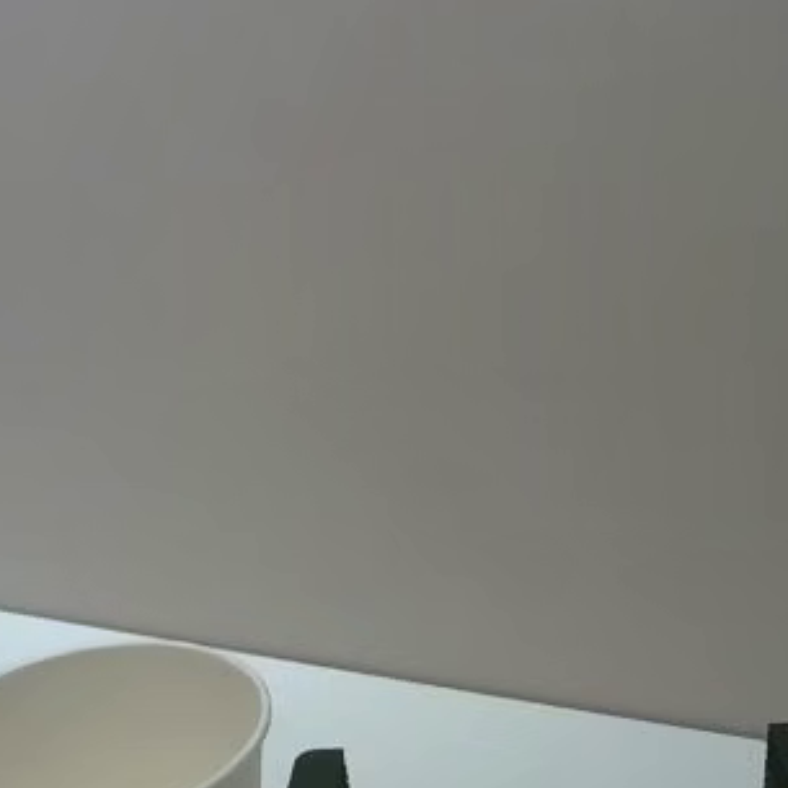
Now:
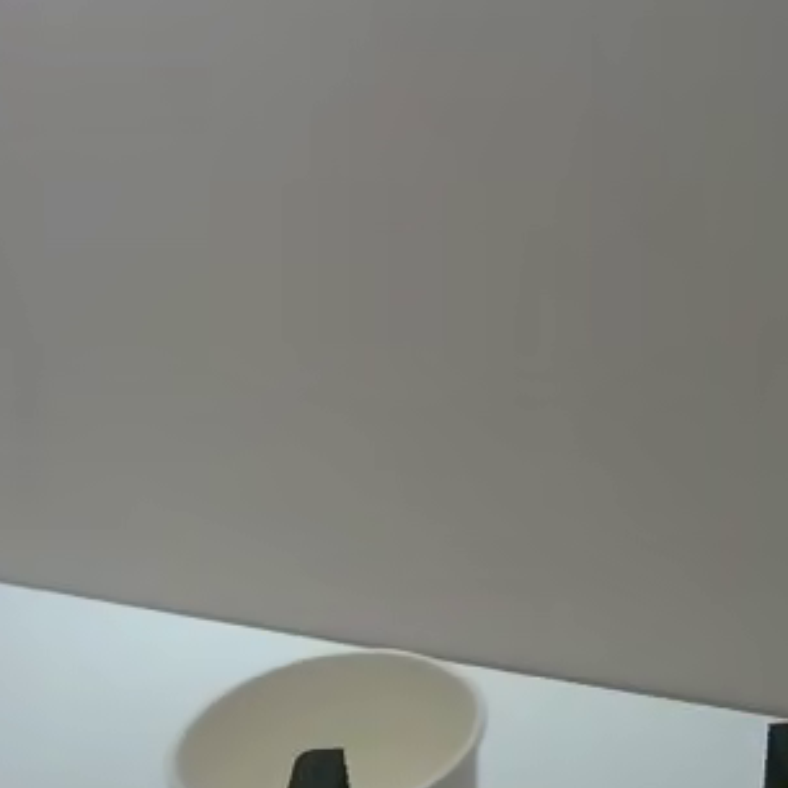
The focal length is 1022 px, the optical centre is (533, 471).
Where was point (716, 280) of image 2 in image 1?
[537, 257]
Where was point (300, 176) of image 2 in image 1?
[92, 122]
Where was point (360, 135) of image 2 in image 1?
[160, 81]
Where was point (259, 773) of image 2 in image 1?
[11, 779]
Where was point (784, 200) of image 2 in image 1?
[607, 178]
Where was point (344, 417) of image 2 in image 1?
[139, 389]
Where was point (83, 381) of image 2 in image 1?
out of view
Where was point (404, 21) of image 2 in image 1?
out of view
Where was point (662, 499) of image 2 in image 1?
[478, 484]
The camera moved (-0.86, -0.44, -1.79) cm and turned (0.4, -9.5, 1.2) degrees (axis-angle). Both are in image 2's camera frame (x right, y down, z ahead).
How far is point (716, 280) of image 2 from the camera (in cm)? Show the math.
In image 1: (537, 257)
Lens distortion: small
Without the rotation = (537, 257) rotated by (-0.4, 9.5, -1.2) degrees = (703, 260)
Shift in y = 260 - 280 = -20 px
Pixels from centre = 260 - 471 = -211 px
Depth = (focal length * move down - pixels from centre * move ahead) / shift = (1022 * (-0.44) - (-211) * (-1.79)) / (-20) = (-449.68 - 377.69) / (-20) = -827.37 / (-20) = 41.4 cm
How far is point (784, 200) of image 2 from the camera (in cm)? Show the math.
In image 1: (607, 178)
Lens distortion: small
Without the rotation = (607, 178) rotated by (-0.4, 9.5, -1.2) degrees = (774, 175)
Shift in y = 175 - 200 = -25 px
Pixels from centre = 175 - 471 = -296 px
Depth = (focal length * move down - pixels from centre * move ahead) / shift = (1022 * (-0.44) - (-296) * (-1.79)) / (-25) = (-449.68 - 529.84) / (-25) = -979.52 / (-25) = 39.2 cm
